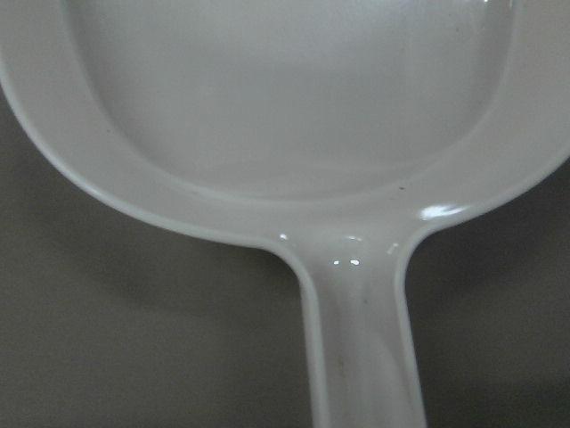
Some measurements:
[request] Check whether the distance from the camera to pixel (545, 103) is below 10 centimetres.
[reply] nope
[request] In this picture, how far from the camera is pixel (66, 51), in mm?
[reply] 179
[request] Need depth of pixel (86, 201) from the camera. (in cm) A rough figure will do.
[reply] 18
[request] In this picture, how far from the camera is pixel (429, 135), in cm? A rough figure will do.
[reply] 20
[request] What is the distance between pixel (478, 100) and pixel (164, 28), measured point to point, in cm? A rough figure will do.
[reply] 15
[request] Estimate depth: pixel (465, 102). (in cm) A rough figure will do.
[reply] 20
